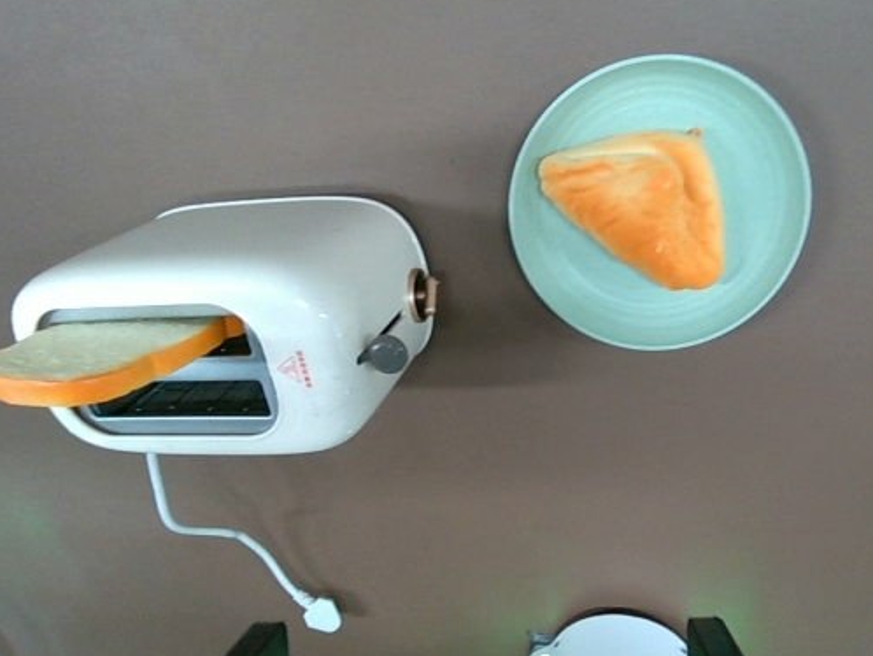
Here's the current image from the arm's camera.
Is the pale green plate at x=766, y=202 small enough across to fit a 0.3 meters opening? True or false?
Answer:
true
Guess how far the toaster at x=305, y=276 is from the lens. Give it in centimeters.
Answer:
about 38 centimeters
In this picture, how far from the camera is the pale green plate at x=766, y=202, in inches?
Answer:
about 18 inches
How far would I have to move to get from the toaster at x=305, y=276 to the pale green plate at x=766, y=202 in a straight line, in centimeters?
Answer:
about 30 centimeters
